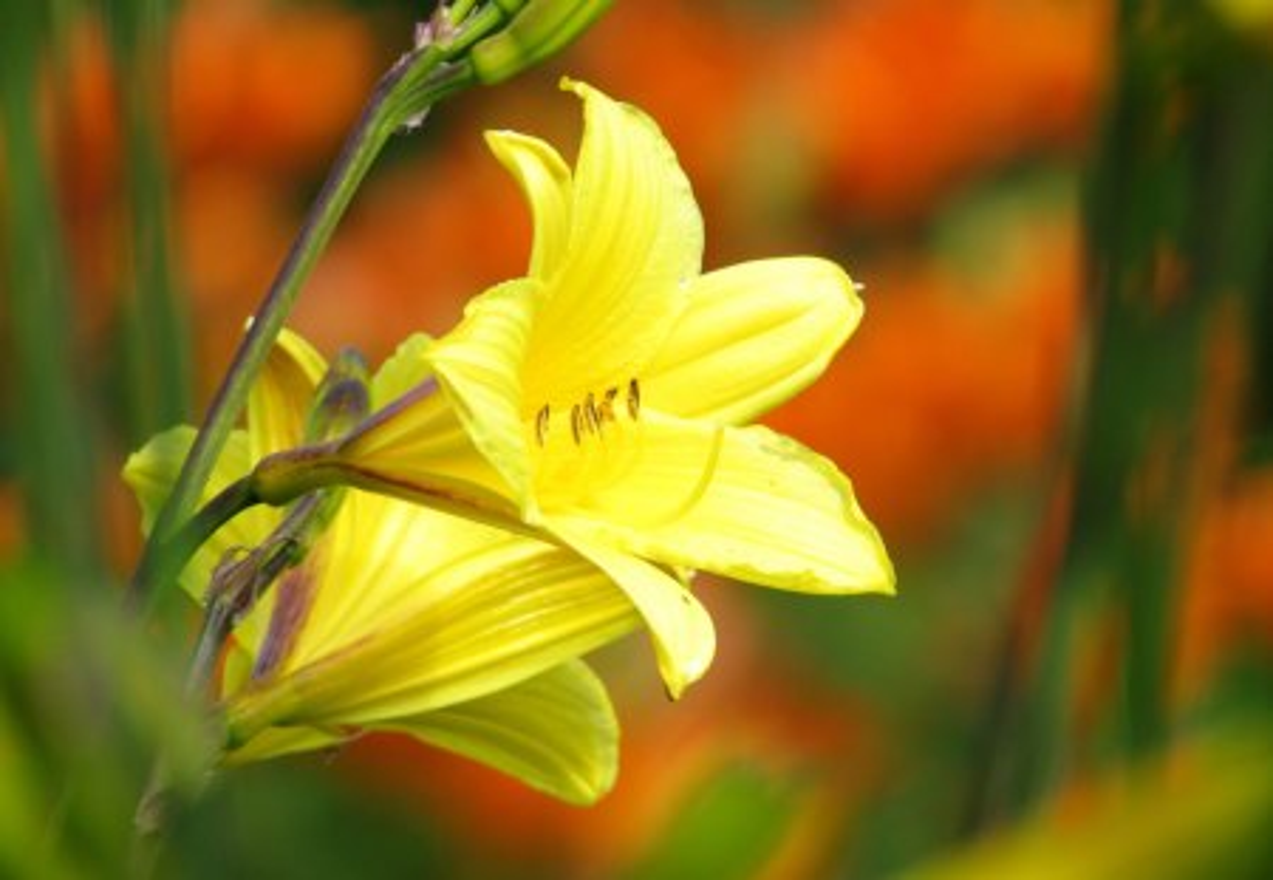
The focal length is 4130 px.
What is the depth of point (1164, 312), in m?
0.902
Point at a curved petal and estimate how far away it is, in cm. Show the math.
Pixel: (742, 510)
Edges: (581, 496), (884, 550)
Apparent span = sqrt((884 - 581)^2 + (550 - 496)^2) = 308 px
True span ≈ 5.6 cm
Distance = focal length * true span / apparent span = 4130 * 5.6 / 308 = 75.1 cm
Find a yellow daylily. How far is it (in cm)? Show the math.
Pixel: (632, 394)
Edges: (490, 134), (818, 592)
Apparent span = sqrt((818 - 490)^2 + (592 - 134)^2) = 563 px
True span ≈ 10.3 cm
Distance = focal length * true span / apparent span = 4130 * 10.3 / 563 = 75.6 cm
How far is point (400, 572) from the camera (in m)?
0.774
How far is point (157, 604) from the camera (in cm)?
67.1
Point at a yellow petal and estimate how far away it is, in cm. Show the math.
Pixel: (428, 618)
Edges: (230, 703), (603, 575)
Apparent span = sqrt((603 - 230)^2 + (703 - 575)^2) = 394 px
True span ≈ 7.3 cm
Distance = focal length * true span / apparent span = 4130 * 7.3 / 394 = 76.5 cm
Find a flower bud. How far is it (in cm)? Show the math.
Pixel: (340, 397)
Edges: (315, 442), (360, 355)
Apparent span = sqrt((360 - 315)^2 + (442 - 355)^2) = 98 px
True span ≈ 1.8 cm
Distance = focal length * true span / apparent span = 4130 * 1.8 / 98 = 75.9 cm
